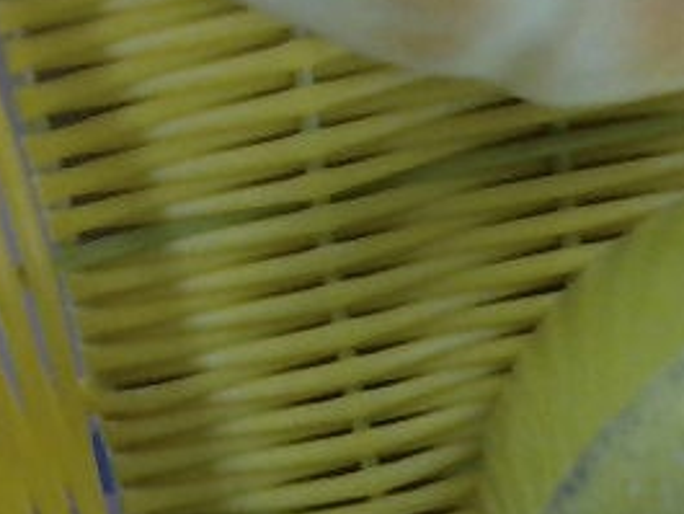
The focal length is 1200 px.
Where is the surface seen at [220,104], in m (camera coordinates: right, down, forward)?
(-0.016, -0.020, 0.156)

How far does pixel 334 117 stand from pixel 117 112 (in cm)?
2.8

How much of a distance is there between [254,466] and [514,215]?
5.1 cm

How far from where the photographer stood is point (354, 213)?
160mm

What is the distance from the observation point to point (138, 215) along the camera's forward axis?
0.160m

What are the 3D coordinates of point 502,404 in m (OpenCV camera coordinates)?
(0.022, 0.020, 0.163)

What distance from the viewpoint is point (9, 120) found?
15.4cm

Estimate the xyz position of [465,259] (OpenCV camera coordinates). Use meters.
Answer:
(0.017, 0.000, 0.163)

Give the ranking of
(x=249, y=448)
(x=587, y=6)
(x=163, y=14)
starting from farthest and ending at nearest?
(x=249, y=448) → (x=163, y=14) → (x=587, y=6)

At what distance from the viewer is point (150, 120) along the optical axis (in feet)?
0.511

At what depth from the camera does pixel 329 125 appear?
0.157m

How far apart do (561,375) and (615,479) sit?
0.026m

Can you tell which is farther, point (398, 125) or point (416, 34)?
point (398, 125)

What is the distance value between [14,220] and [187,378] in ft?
0.104

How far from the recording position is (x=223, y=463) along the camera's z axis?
6.77 inches

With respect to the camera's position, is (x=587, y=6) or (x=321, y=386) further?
(x=321, y=386)

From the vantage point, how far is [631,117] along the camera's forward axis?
15.7cm

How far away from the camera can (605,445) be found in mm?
117

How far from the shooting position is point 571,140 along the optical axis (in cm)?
15.8

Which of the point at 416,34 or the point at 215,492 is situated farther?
the point at 215,492

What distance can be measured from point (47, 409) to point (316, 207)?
0.142 feet

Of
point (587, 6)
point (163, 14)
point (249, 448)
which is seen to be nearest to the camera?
point (587, 6)

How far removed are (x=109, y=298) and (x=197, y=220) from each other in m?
0.016
